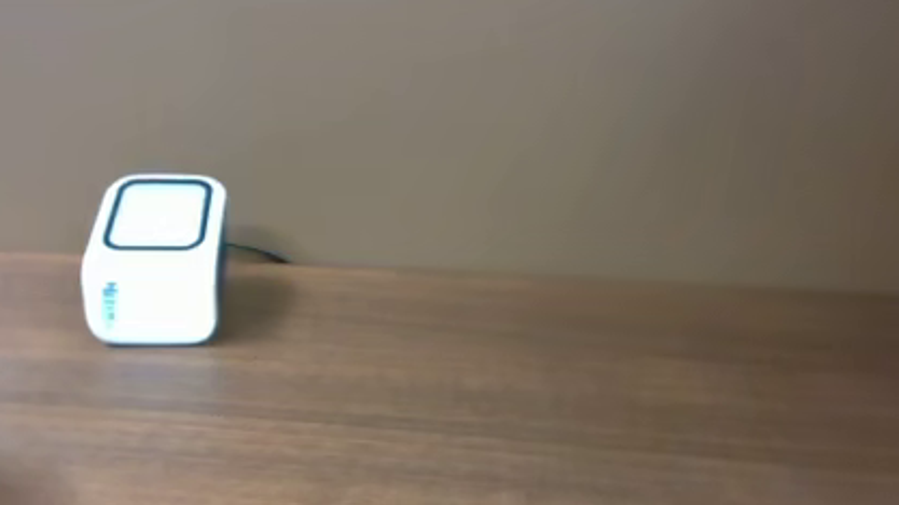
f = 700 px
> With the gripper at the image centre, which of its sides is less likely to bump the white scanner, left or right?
right
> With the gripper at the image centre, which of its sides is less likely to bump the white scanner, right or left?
right
